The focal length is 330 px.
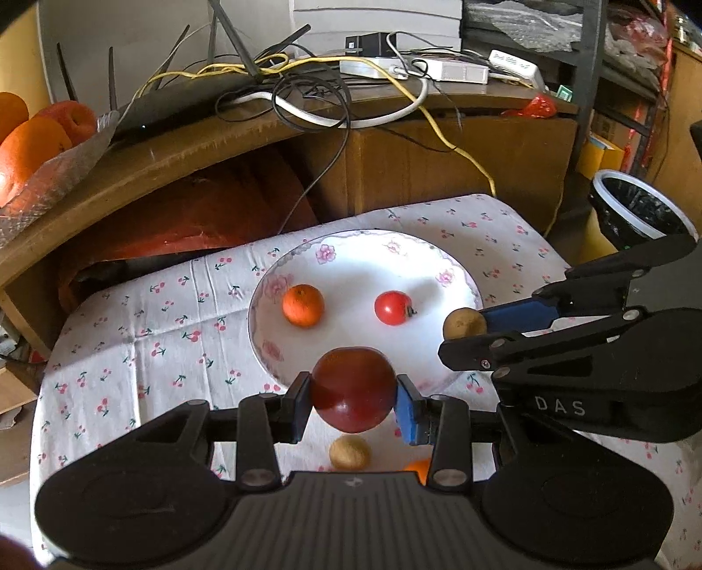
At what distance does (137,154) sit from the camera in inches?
9.04

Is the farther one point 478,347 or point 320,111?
point 320,111

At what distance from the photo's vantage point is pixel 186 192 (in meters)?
0.333

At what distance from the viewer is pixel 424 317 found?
0.876ft

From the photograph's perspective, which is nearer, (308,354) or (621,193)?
(308,354)

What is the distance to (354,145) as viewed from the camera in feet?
1.025

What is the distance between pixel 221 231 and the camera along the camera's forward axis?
0.323 metres

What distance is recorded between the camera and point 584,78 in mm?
367

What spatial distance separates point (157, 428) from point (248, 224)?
12.22 inches

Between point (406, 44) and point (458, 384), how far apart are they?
0.588 meters

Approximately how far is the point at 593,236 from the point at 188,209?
668mm

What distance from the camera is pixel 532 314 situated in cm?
15.8

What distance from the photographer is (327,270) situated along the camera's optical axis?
301 millimetres

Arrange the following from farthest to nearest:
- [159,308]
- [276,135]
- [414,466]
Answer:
[159,308] > [276,135] > [414,466]

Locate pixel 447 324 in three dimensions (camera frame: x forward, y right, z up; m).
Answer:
(0.179, 0.054, -0.012)

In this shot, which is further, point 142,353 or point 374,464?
point 142,353

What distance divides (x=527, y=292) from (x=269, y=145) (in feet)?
1.424

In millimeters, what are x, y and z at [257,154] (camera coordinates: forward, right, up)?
(453, -146, 231)

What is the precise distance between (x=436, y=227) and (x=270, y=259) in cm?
18.3

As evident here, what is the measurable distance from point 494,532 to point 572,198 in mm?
861

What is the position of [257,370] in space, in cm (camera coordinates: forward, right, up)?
(24.6, -7.5, -5.2)

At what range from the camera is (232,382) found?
239mm

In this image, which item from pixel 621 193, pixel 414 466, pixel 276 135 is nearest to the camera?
pixel 414 466
